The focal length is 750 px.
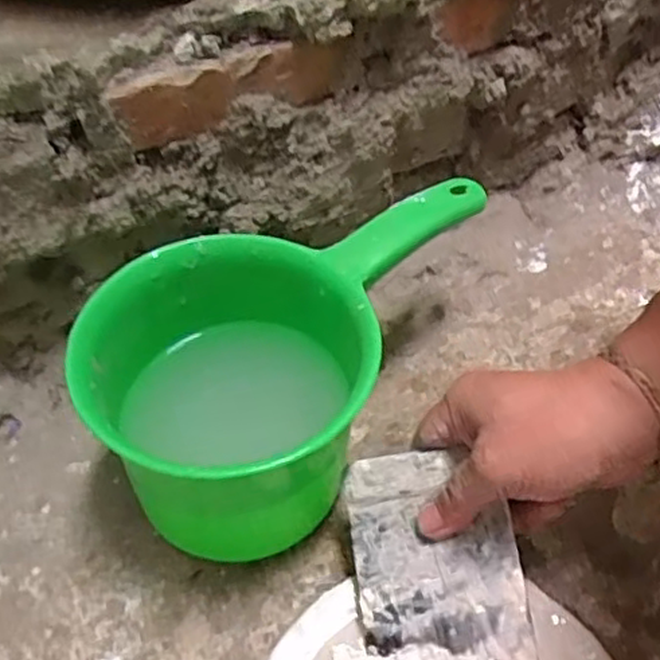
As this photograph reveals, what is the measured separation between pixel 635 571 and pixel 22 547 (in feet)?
1.09

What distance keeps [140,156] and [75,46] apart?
0.07 meters

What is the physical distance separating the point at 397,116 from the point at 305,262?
5.26 inches

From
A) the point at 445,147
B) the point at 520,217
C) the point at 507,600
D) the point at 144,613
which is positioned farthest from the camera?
the point at 520,217

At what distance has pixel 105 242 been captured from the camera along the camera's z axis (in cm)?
43.8

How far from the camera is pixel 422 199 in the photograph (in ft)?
1.39

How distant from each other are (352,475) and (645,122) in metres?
0.39

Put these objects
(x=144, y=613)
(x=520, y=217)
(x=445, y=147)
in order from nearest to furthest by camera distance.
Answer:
(x=144, y=613) → (x=445, y=147) → (x=520, y=217)

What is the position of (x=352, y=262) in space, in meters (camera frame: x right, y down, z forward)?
(0.012, -0.036, 0.392)

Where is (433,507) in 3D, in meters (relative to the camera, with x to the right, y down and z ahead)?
(0.050, 0.085, 0.370)

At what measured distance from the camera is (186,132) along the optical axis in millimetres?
420

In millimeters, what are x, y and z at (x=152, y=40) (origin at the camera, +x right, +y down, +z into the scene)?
(-94, -153, 394)

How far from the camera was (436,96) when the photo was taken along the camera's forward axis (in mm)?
468

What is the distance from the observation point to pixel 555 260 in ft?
1.79

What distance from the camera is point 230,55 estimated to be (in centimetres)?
40.3

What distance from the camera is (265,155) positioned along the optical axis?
44.7cm

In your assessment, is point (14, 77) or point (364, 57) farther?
point (364, 57)

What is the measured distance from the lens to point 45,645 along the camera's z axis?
39.7 cm

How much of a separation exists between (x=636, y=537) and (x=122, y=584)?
27.7cm

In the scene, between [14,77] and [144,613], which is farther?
[144,613]

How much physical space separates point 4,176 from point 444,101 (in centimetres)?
26.2

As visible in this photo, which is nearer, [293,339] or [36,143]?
[36,143]

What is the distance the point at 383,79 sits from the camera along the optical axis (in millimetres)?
457
